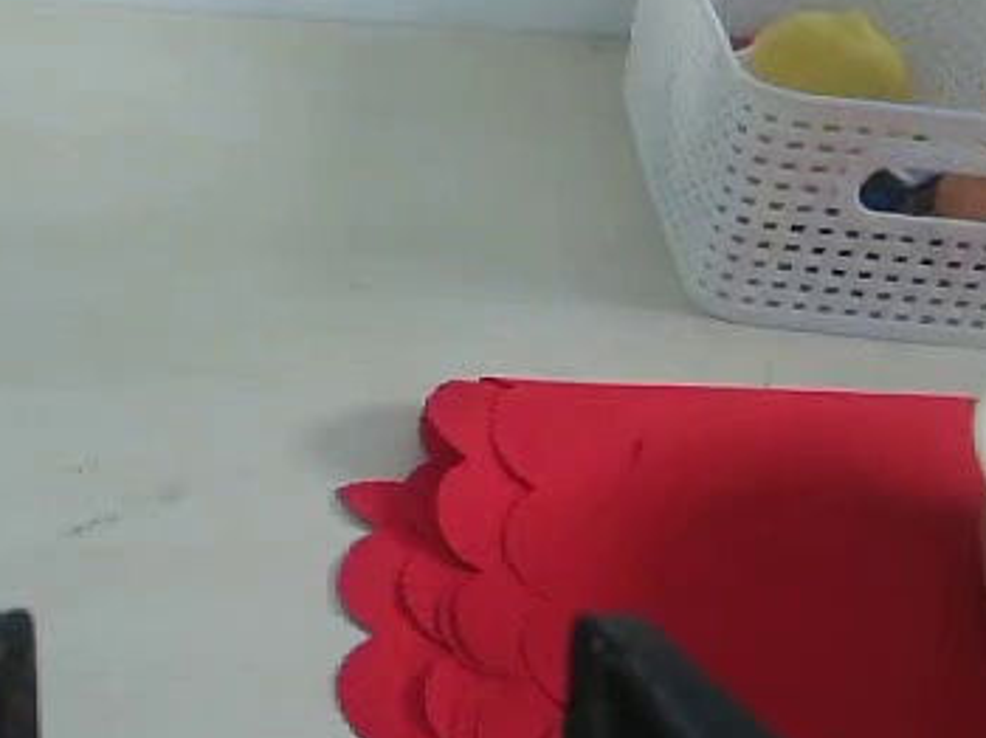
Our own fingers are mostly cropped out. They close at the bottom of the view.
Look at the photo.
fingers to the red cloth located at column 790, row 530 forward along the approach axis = 24.7 cm
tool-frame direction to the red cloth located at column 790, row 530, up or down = down
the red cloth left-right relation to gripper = right
